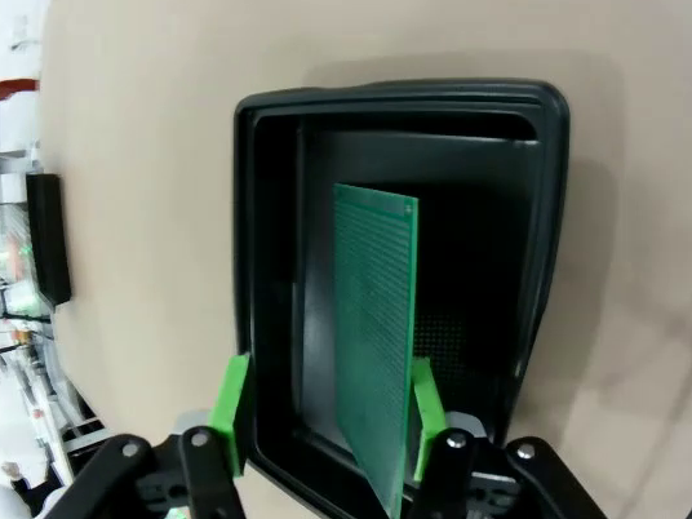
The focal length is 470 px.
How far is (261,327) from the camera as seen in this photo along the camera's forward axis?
218 millimetres

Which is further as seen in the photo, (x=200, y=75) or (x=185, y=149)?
(x=185, y=149)

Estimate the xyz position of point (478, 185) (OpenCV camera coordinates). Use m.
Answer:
(0.046, -0.026, 0.156)

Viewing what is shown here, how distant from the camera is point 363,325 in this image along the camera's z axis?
0.173 meters

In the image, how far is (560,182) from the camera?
111 mm

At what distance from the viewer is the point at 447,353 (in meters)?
0.174

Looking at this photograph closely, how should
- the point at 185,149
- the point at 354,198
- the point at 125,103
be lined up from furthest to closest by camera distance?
the point at 125,103 > the point at 185,149 > the point at 354,198

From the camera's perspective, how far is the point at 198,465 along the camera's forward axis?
8.8cm

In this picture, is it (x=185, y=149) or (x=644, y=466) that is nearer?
(x=644, y=466)

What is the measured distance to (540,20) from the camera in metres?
0.131

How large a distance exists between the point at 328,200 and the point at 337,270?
3.1 centimetres

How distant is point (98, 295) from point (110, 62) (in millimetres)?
245

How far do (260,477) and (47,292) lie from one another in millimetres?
472

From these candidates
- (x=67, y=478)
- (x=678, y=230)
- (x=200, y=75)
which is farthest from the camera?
(x=67, y=478)

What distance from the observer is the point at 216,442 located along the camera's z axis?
9.6cm

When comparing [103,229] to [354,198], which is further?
[103,229]

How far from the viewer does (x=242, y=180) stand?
0.197 metres

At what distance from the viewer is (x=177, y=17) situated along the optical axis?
0.895 ft

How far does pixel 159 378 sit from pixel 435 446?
0.340m

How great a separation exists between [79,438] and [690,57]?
2.193m

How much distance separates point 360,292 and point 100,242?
35.7cm

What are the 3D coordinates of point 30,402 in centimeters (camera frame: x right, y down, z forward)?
(-150.7, 69.7, 178.7)

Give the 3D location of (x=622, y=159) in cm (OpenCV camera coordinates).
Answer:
(8.6, -3.1, 12.4)
